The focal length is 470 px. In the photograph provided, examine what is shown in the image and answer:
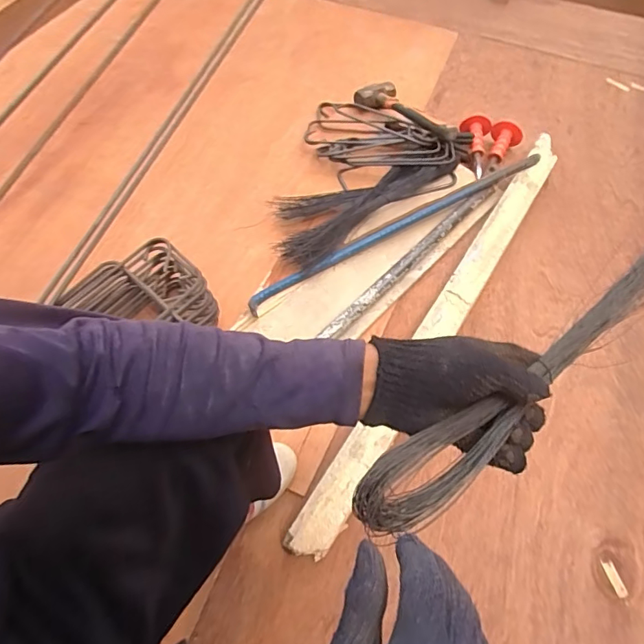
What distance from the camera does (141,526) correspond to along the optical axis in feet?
1.386

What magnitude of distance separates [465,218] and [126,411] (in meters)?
0.866

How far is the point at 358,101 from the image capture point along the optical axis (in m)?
1.171

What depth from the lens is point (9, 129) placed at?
1.262 m

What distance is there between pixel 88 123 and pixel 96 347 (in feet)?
3.728

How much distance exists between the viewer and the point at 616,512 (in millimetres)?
758

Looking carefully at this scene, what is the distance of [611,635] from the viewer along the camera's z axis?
2.272ft

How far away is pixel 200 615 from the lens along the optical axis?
72.8 centimetres

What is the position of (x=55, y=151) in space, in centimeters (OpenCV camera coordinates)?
(-67.2, -43.5, 119.8)

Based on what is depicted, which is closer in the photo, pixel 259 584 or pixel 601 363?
pixel 259 584

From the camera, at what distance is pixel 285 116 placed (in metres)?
1.225

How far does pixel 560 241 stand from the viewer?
1.027 metres

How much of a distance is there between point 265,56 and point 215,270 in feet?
2.521

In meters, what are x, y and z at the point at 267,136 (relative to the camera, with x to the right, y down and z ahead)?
(-0.139, -0.484, 1.192)

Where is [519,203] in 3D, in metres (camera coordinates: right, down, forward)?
(0.444, -0.267, 1.009)

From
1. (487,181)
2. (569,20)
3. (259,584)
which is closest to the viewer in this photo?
(259,584)

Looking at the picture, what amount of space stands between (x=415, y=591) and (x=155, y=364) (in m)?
0.218

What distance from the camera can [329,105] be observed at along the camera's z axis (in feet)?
3.949

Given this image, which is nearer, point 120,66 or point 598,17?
point 120,66

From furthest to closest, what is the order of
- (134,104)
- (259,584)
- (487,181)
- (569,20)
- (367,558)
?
(569,20) > (134,104) > (487,181) > (259,584) > (367,558)

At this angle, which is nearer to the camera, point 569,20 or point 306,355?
point 306,355

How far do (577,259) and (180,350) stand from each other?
3.156ft

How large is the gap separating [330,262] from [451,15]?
1182mm
